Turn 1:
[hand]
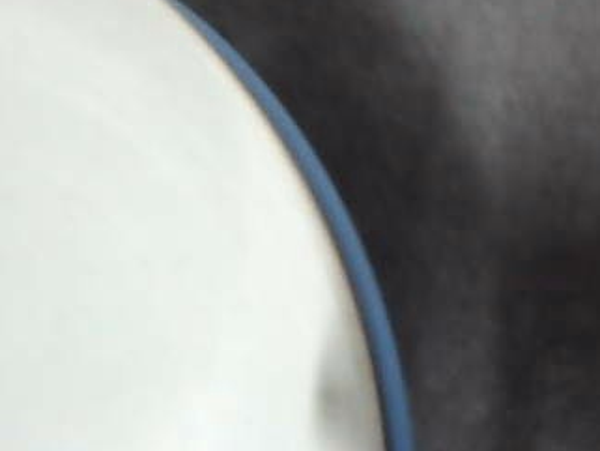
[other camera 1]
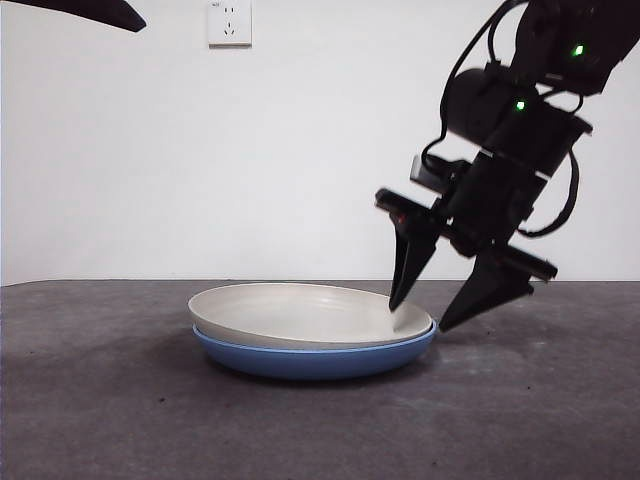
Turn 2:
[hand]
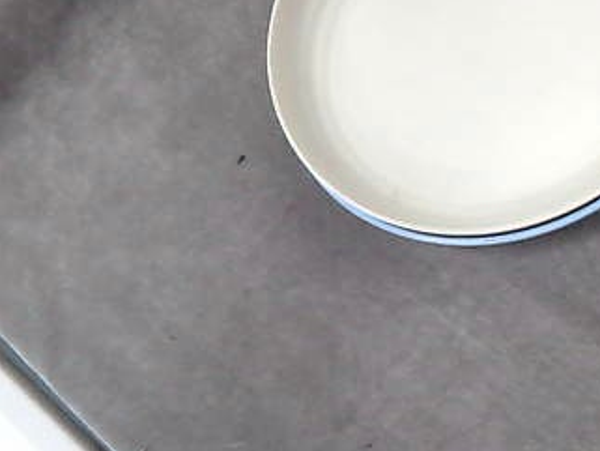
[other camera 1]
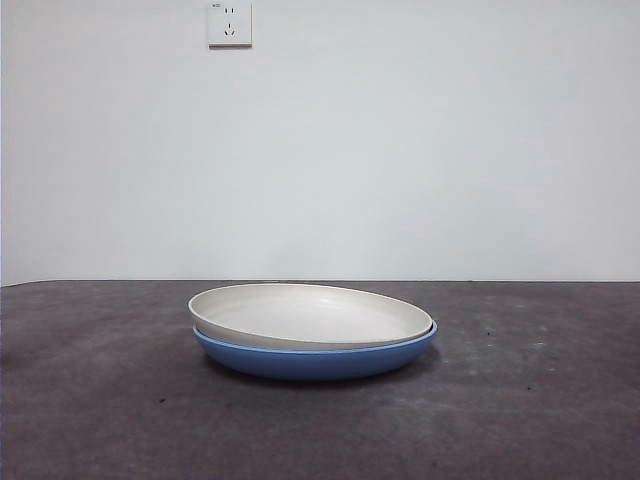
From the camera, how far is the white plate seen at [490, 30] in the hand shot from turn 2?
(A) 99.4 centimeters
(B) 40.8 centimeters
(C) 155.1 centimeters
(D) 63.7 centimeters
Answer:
B
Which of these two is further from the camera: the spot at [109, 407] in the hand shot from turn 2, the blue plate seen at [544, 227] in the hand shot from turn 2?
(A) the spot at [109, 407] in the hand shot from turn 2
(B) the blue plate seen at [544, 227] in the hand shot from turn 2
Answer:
A
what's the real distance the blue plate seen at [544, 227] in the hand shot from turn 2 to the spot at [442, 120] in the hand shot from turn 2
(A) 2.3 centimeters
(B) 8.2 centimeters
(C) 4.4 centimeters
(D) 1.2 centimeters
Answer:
B
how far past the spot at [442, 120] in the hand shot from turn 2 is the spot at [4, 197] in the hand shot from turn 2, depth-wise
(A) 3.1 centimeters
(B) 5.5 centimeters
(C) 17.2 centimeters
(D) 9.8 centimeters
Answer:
D
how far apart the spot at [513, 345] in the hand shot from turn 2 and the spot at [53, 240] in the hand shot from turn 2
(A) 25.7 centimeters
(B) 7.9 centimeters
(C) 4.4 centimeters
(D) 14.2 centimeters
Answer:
A
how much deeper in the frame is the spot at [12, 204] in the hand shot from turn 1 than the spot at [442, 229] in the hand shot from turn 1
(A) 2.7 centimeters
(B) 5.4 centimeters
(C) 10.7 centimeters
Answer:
A
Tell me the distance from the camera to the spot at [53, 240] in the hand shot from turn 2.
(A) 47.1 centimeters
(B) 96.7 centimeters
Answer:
A
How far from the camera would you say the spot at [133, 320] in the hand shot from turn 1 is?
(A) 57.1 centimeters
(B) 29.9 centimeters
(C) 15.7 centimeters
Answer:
C
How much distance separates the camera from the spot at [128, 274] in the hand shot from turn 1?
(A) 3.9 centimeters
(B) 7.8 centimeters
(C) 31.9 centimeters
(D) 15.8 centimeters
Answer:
D
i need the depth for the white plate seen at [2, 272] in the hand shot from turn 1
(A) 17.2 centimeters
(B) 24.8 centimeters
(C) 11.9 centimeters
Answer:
A
